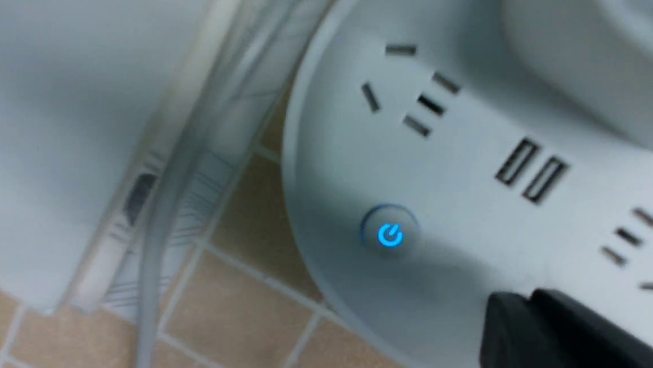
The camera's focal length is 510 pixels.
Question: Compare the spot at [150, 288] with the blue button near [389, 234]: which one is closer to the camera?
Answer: The blue button near [389, 234].

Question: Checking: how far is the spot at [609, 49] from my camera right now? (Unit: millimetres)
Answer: 92 mm.

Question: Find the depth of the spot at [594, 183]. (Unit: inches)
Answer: 5.3 in.

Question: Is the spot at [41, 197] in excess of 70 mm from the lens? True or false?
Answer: True.

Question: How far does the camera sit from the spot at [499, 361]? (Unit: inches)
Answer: 3.5 in.

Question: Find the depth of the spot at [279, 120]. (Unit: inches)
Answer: 6.7 in.

